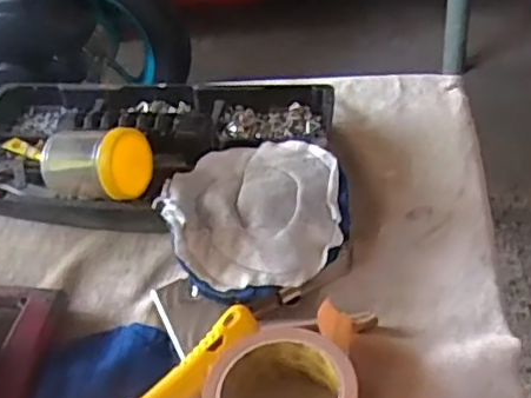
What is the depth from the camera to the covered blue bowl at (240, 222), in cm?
56.4
